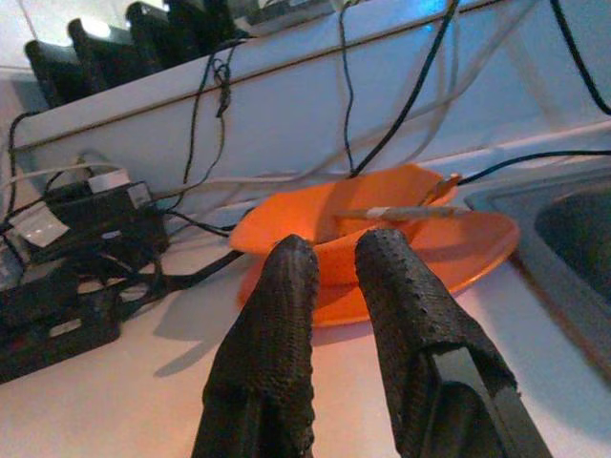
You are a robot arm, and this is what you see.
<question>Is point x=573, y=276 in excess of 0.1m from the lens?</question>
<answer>Yes.</answer>
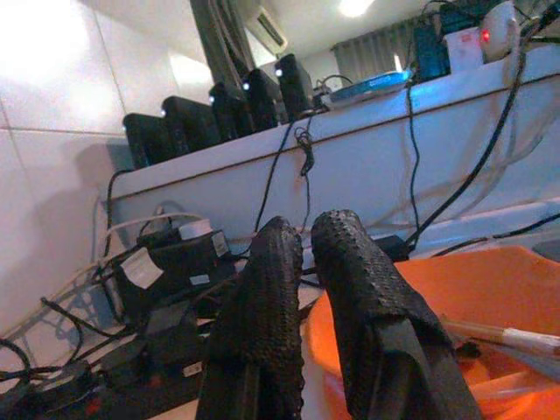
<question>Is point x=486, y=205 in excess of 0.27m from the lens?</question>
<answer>Yes.</answer>
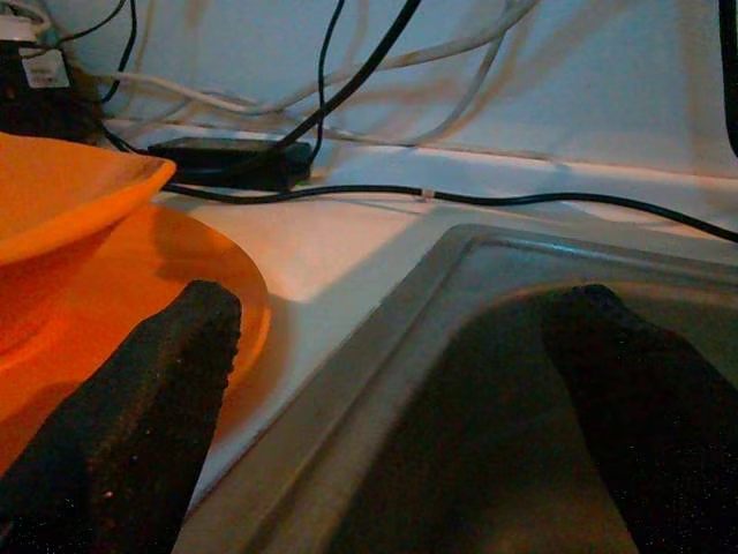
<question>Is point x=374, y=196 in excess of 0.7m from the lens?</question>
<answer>No.</answer>
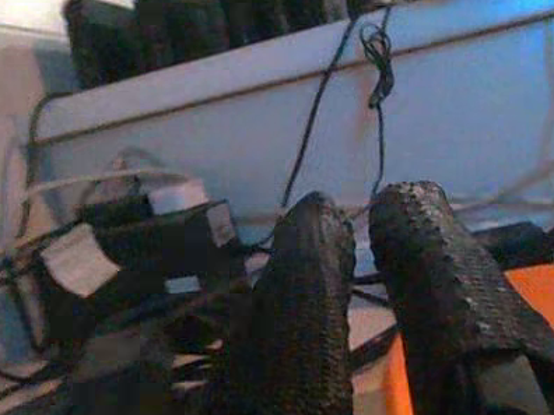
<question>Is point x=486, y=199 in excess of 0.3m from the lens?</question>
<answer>Yes.</answer>
